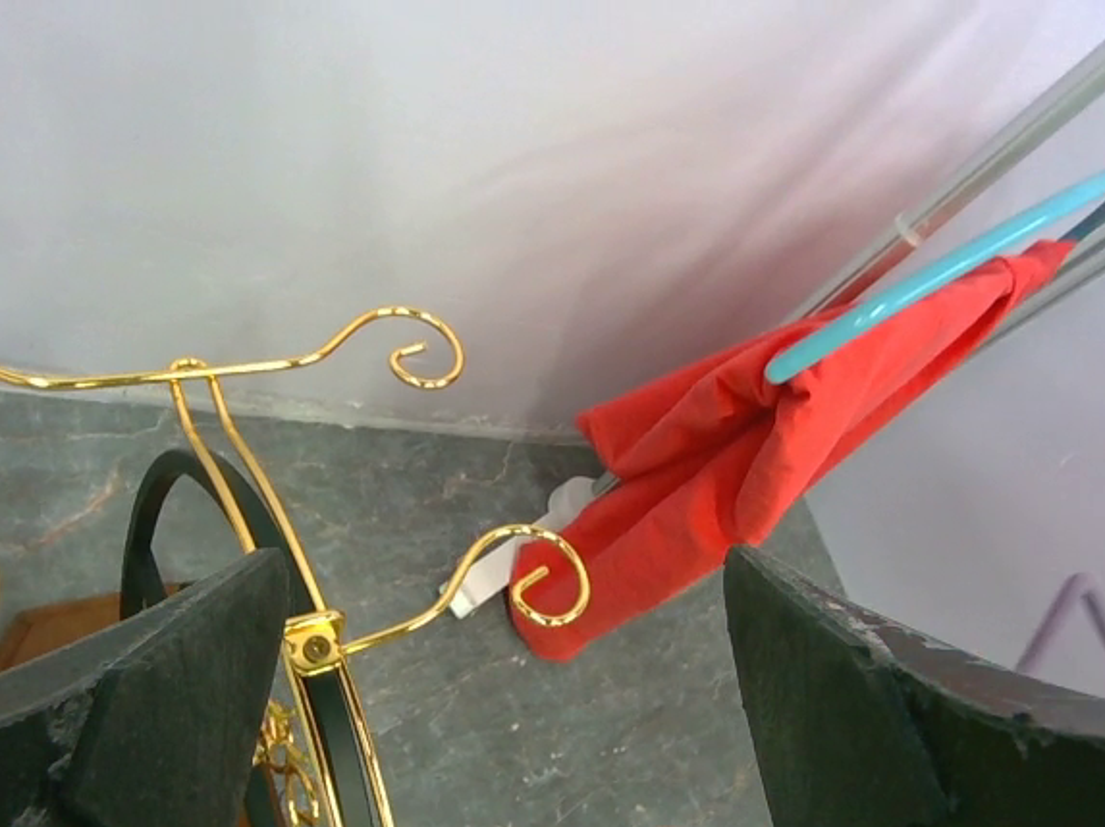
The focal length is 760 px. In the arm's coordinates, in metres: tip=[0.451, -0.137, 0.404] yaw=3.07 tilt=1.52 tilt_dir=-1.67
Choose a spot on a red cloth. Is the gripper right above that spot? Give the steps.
Red cloth: at (714, 448)
Going straight down, the gripper lands at: (336, 707)
Offset right in the image ≈ 0.216 m
Offset up in the image ≈ 0.198 m
Image right, in the arm's axes = (cos(yaw), sin(yaw)) = (cos(3.07), sin(3.07)) = (-0.997, 0.072)
Image up, in the arm's axes = (-sin(yaw), cos(yaw)) = (-0.072, -0.997)
Move = offset right × image right + offset up × image up = 0.216 × (-0.997, 0.072) + 0.198 × (-0.072, -0.997) = (-0.230, -0.182) m
Target = tip + move = (0.451, -0.137) + (-0.230, -0.182) = (0.221, -0.319) m
Distance to move = √((-0.230)² + (-0.182)²) = 0.293 m
Lined up (within 0.02 m)? 0.293 ≥ 0.02, so no
